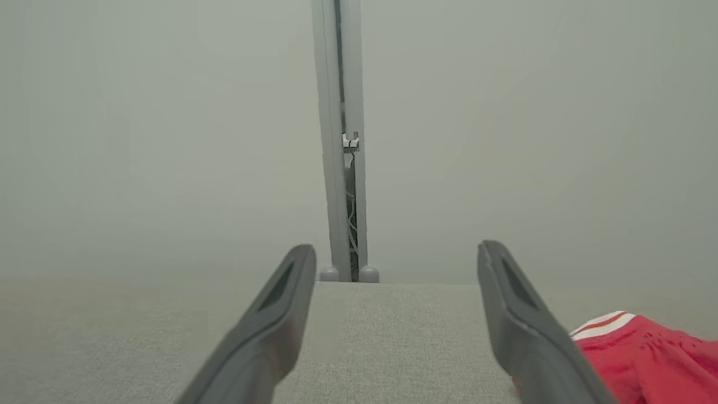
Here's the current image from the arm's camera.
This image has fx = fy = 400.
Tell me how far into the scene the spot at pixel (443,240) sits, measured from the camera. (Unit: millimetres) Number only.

701

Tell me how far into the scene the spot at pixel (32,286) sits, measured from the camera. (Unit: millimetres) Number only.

541

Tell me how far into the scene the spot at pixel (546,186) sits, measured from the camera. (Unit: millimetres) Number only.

637

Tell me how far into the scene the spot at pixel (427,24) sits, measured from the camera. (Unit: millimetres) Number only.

582

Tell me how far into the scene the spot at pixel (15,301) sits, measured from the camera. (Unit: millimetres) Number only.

502

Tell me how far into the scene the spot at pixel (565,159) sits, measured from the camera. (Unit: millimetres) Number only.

616

